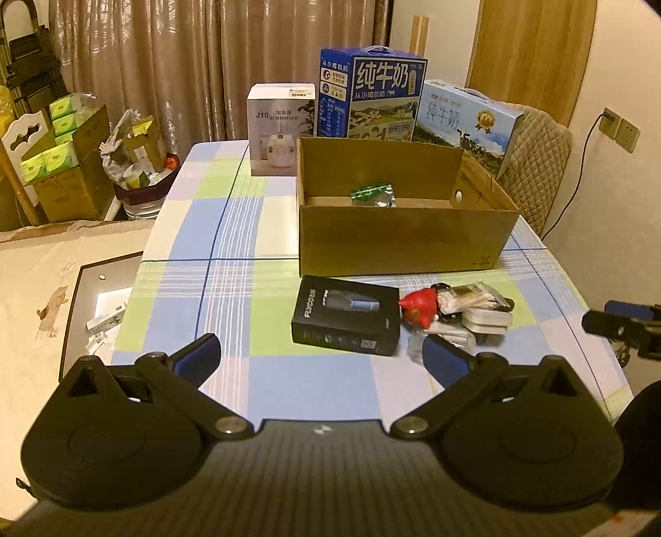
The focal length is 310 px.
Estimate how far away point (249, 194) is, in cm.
60.2
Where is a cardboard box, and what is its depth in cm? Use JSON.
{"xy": [405, 242], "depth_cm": 41.9}
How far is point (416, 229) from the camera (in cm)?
40.3
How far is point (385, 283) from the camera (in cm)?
45.9
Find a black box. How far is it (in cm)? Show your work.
Position in the image: (347, 316)
Opposite edges: (295, 308), (400, 323)
Size in pixels = √((400 − 295)² + (323 − 308)²) = 106 px
True size ≈ 12.7 cm
Distance = focal length × true size ÷ size in pixels = 310 × 12.7 ÷ 106 = 37.1 cm
